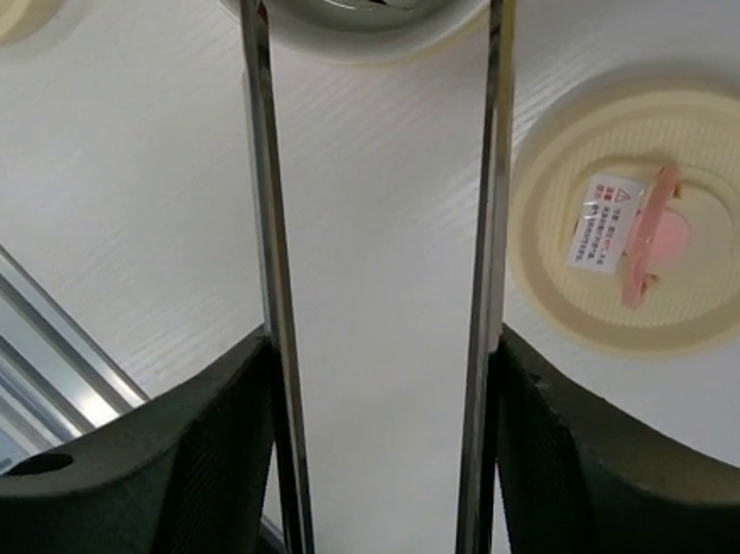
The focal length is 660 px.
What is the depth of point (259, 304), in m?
0.315
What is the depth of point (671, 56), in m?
0.243
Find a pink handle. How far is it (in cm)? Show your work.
Position in the image: (637, 281)
Endpoints: (626, 305), (668, 165)
Size in pixels = √((668 − 626)² + (305 − 165)²) = 146 px
Actual size ≈ 5.7 cm
Distance = focal length × actual size ÷ size in pixels = 660 × 5.7 ÷ 146 = 25.8 cm
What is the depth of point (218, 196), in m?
0.292
